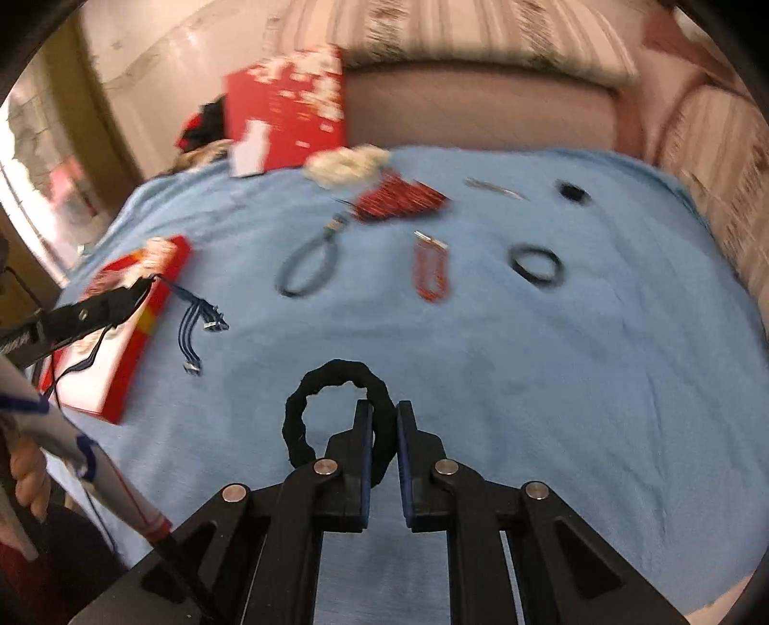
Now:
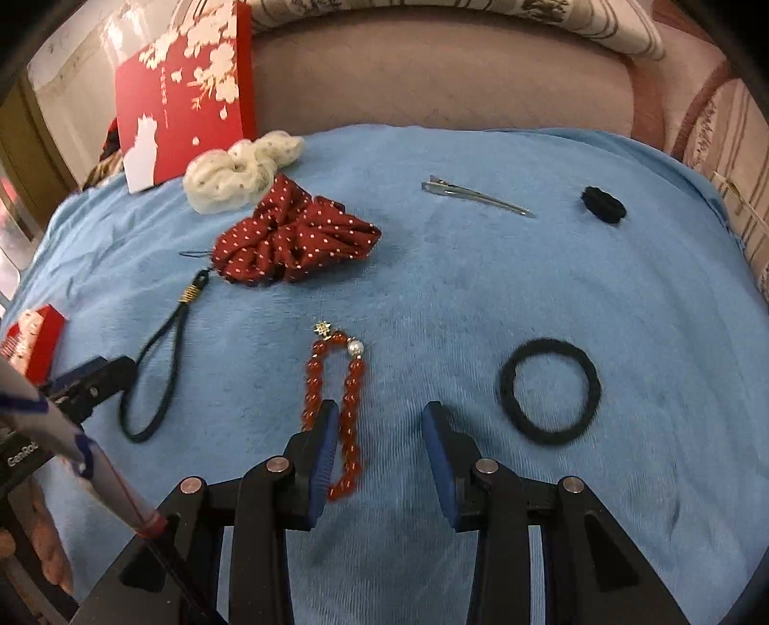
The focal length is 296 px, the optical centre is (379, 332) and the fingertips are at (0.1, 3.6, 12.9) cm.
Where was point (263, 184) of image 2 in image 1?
[369, 175]
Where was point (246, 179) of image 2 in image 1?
[357, 172]
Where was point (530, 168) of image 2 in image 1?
[533, 173]
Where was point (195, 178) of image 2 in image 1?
[319, 166]
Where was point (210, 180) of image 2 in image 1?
[331, 168]
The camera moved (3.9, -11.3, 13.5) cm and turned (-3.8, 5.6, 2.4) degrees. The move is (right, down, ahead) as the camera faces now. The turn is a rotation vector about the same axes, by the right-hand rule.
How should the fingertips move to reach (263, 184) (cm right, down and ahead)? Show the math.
Match in image 1: (369, 175)
Lens distortion: too large to triangulate
Depth by eye ~ 22.1 cm
Right of the camera ~ -10.1 cm
Down from the camera ~ -12.9 cm
From the fingertips = (right, down, depth) - fingertips = (-10.1, -12.9, 22.1) - (0.1, 3.6, 12.9) = (-10.2, -16.5, 9.2) cm
Would closing now pinch that exact spot? no
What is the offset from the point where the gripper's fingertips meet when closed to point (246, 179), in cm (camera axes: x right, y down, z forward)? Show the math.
Match in image 1: (357, 172)
Lens distortion: too large to triangulate
Depth by eye ~ 21.5 cm
Right of the camera ~ -11.7 cm
Down from the camera ~ -13.3 cm
From the fingertips = (right, down, depth) - fingertips = (-11.7, -13.3, 21.5) - (0.1, 3.6, 12.9) = (-11.8, -16.9, 8.6) cm
Would closing now pinch that exact spot? no
